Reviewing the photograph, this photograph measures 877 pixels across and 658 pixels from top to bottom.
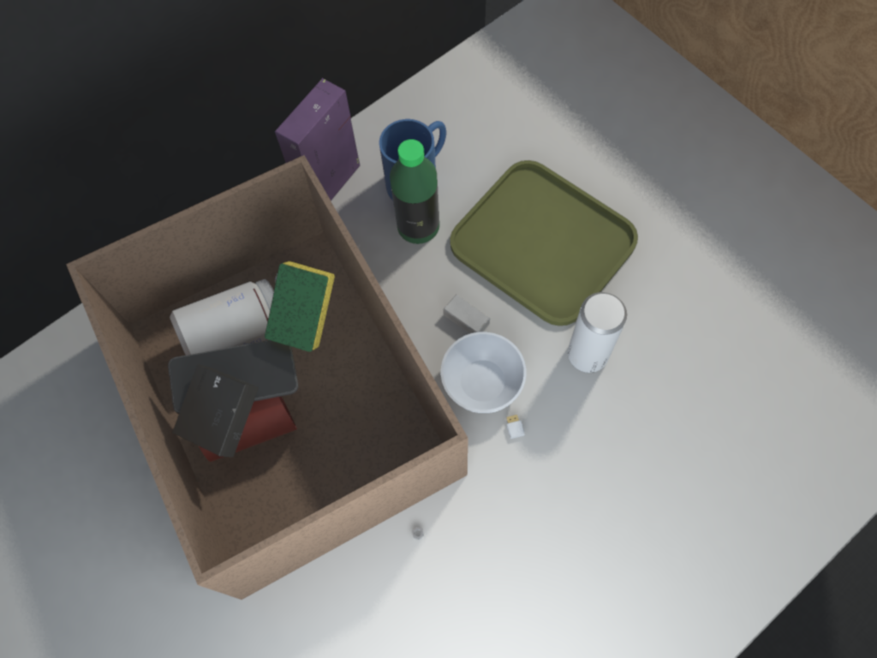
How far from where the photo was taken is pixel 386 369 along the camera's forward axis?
1.042 metres

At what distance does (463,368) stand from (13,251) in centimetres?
74.1

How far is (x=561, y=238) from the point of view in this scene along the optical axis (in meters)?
1.110

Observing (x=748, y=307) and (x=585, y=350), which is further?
(x=748, y=307)

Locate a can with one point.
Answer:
(596, 331)

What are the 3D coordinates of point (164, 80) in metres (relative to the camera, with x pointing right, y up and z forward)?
(-0.408, 0.370, 1.205)

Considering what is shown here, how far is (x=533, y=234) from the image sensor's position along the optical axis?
1114 millimetres

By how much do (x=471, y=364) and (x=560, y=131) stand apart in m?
0.388

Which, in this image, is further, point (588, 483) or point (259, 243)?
point (259, 243)

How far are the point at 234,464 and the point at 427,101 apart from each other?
598 millimetres

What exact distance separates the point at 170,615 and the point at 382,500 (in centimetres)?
29.4

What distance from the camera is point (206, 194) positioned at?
1.463 meters

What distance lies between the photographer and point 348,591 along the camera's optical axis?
0.939 metres

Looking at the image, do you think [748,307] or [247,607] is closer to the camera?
[247,607]

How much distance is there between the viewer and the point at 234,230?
1.018 metres

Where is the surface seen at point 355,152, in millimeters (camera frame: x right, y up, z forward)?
(-116, 247, 1133)

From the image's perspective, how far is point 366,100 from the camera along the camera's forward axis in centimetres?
158.2

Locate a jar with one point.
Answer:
(224,319)

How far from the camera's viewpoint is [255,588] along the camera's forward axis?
92.3 centimetres
